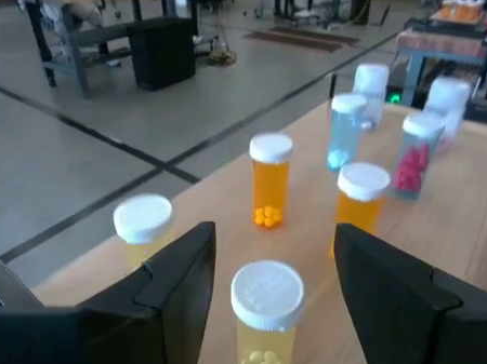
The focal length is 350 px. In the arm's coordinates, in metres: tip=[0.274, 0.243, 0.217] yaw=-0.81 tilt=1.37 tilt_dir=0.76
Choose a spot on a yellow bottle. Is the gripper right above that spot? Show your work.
Yellow bottle: at (268, 310)
Where the gripper would land: (279, 296)
Gap right in the image: about -0.004 m
Gap up in the image: about -0.006 m
Image right, in the arm's axes = (cos(yaw), sin(yaw)) = (cos(-0.81), sin(-0.81)) = (0.689, -0.724)
Image up, in the arm's axes = (-sin(yaw), cos(yaw)) = (0.724, 0.689)
Move = gap right * image right + gap up * image up = -0.004 * (0.689, -0.724) + (-0.006) * (0.724, 0.689) = (-0.007, -0.001) m
Goal = tip + move = (0.274, 0.243) + (-0.007, -0.001) = (0.267, 0.242) m
Distance to move = sqrt((-0.007)^2 + (-0.001)^2) = 0.007 m
Lined up (within 0.02 m)? 0.007 < 0.02, so yes
